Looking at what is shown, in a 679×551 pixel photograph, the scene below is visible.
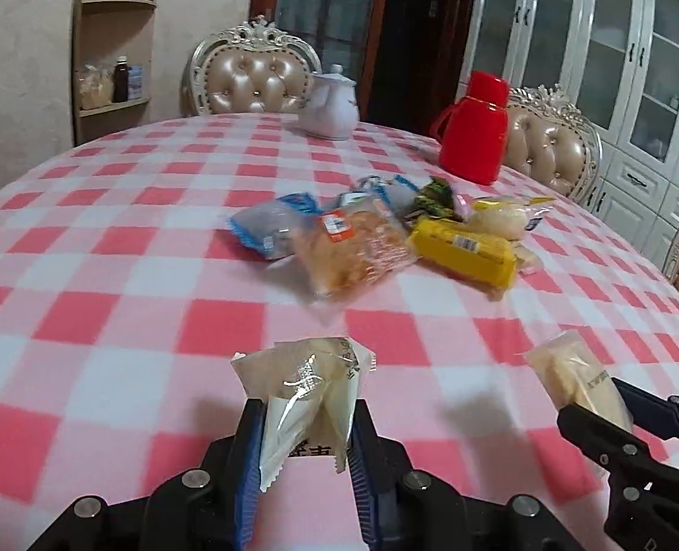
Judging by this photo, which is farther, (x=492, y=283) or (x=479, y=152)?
(x=479, y=152)

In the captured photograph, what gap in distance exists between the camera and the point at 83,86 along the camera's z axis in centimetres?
76.7

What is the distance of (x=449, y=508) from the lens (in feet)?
0.21

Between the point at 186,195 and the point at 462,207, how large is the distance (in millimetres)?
312

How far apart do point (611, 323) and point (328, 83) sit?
2.125 feet

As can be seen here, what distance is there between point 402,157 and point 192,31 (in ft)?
3.39

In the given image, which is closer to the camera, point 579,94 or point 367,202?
point 367,202

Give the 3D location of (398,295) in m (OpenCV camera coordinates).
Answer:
(0.048, 0.016, 0.296)

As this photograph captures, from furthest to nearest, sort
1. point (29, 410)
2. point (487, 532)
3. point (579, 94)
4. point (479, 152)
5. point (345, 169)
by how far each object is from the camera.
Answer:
point (579, 94) > point (479, 152) > point (345, 169) > point (29, 410) > point (487, 532)

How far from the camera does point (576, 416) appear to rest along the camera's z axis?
13.4 centimetres

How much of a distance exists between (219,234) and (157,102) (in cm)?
118.5

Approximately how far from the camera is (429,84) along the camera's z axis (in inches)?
89.22

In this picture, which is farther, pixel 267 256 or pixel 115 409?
pixel 267 256

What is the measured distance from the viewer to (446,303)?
11.80 inches

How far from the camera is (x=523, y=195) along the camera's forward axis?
28.57 inches

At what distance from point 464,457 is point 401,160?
634mm

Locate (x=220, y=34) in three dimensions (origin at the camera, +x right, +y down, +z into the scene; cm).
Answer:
(-42.6, -95.9, 114.3)

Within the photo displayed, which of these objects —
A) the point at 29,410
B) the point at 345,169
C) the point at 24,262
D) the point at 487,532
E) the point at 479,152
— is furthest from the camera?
the point at 479,152

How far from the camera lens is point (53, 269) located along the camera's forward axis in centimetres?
24.4

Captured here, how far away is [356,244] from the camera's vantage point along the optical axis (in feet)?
0.84

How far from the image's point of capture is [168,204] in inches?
14.77

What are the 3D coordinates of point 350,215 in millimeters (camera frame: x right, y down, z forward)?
(8, -44, 270)

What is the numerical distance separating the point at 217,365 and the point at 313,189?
0.32 m
